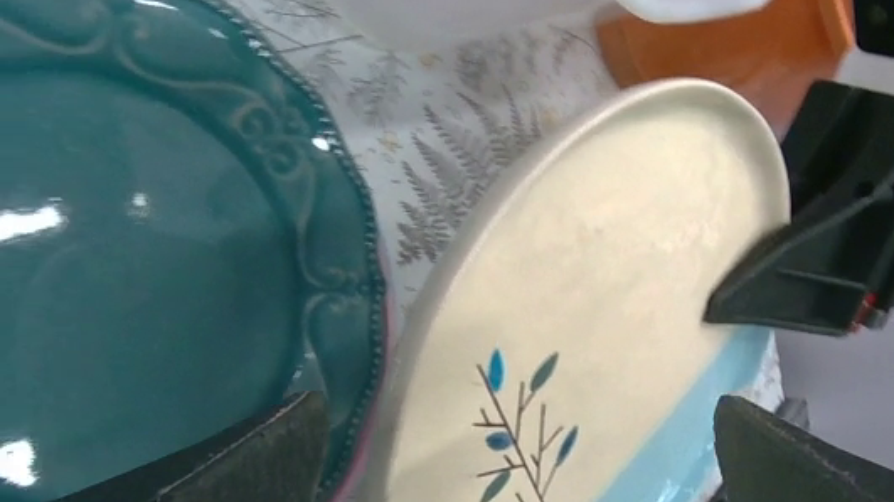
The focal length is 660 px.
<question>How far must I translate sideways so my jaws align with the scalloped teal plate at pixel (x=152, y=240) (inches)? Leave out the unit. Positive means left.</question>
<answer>+4.8</answer>
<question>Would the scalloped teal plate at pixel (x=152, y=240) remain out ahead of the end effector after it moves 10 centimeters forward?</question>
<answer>No</answer>
